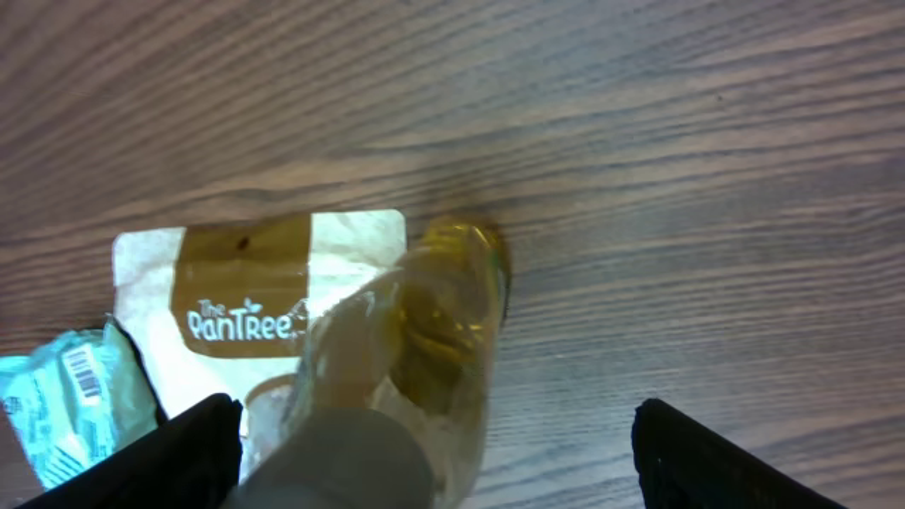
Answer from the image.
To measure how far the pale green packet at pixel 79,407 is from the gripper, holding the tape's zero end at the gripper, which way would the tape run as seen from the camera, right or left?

left

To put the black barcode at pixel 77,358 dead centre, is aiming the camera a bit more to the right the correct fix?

no

